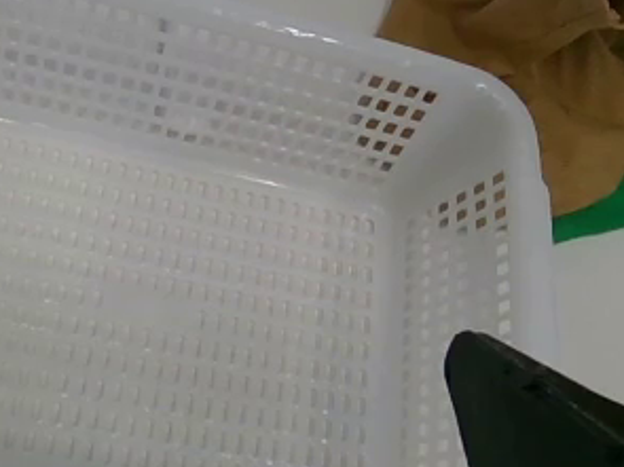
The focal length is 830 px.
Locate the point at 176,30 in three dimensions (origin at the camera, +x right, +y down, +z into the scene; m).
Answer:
(-0.069, -0.102, 0.413)

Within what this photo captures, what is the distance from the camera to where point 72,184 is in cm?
45.4

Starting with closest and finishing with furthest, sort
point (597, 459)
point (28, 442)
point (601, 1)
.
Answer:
point (597, 459)
point (28, 442)
point (601, 1)

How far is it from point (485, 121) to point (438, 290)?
94mm

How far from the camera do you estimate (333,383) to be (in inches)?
18.03

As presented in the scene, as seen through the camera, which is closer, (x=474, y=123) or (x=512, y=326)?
(x=512, y=326)

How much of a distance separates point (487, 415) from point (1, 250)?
0.347m

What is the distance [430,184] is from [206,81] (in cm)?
14.2

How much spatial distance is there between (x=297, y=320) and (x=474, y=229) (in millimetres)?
109

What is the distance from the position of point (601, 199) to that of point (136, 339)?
0.330 metres

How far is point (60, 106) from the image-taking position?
0.451 meters

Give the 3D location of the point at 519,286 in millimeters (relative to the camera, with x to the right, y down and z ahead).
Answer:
(98, 26, 407)

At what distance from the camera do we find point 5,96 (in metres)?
0.443

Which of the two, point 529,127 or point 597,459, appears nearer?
point 597,459

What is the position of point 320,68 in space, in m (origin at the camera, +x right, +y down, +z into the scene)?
(0.003, -0.086, 0.435)

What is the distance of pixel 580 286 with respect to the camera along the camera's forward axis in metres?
0.550

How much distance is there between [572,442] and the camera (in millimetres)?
106

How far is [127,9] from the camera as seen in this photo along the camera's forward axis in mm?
401

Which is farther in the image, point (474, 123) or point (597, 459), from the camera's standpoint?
point (474, 123)

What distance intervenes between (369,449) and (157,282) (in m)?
0.146

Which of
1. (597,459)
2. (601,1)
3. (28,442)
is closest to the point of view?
(597,459)

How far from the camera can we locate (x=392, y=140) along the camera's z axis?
1.562ft

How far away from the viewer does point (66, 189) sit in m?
0.452
